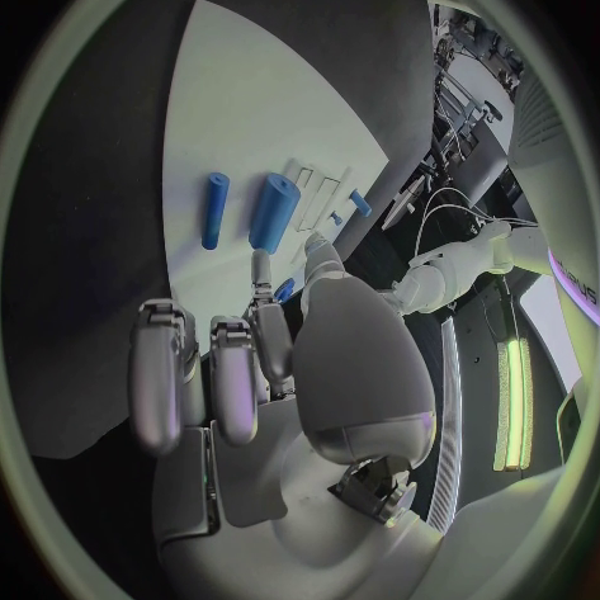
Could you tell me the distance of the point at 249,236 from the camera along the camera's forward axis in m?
0.160

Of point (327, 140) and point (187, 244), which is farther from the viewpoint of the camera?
point (327, 140)

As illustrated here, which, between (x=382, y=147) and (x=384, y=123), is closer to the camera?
(x=384, y=123)

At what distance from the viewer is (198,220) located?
113mm

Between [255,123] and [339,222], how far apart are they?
0.672 ft

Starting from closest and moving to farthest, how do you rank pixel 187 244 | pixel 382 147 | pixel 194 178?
pixel 194 178, pixel 187 244, pixel 382 147

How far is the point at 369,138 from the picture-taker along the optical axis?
191 millimetres

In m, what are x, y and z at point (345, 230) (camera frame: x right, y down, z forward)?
(0.127, -0.155, 0.451)

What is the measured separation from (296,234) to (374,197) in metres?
0.308

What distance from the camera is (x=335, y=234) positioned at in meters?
0.394

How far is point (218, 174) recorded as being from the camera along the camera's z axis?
0.313 ft

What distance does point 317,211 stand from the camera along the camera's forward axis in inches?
8.17

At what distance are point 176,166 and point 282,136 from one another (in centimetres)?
8.2

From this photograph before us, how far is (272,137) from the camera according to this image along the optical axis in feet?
0.352

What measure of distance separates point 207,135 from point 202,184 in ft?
0.095

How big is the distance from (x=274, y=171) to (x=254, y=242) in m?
0.056

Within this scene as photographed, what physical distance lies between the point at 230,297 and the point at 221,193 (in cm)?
15.9

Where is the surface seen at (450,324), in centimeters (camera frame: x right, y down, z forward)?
(266.8, 34.6, 231.9)

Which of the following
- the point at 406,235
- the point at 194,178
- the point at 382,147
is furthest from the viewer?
the point at 406,235

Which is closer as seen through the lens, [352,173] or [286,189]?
[286,189]

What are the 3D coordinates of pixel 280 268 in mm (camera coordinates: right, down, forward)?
(-34, -46, 304)

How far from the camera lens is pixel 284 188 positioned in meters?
0.128

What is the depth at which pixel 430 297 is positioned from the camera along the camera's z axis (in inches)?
12.70
